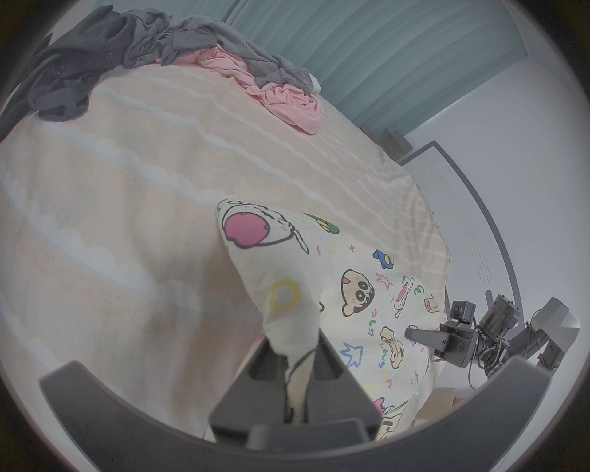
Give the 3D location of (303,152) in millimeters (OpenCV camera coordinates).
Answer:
(16, -143, 253)

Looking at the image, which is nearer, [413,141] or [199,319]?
[199,319]

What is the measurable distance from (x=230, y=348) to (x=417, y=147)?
1.743 meters

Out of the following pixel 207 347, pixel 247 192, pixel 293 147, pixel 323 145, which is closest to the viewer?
pixel 207 347

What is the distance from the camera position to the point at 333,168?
0.300m

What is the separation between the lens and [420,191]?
2.586 feet

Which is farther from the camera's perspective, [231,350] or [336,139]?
[336,139]

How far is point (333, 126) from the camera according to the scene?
492 millimetres

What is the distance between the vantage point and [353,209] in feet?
0.900

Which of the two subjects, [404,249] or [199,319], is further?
[404,249]

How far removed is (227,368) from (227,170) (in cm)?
16.3

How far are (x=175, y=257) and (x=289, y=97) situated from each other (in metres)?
0.320

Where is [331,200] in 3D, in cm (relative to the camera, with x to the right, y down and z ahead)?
(5.6, -5.4, 23.7)

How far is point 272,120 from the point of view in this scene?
241mm

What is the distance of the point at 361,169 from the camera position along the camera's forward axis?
17.22 inches

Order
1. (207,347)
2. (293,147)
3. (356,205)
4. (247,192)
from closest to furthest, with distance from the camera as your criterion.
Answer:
(207,347), (247,192), (293,147), (356,205)

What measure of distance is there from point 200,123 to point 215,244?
14.9 cm

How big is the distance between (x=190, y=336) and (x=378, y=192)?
52.4cm

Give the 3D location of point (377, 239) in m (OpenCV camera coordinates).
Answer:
(0.164, 0.007, 0.293)

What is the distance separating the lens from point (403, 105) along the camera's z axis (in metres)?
0.984

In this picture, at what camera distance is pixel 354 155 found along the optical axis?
46.6cm

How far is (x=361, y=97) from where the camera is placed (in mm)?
970

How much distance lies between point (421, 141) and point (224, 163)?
1.696m
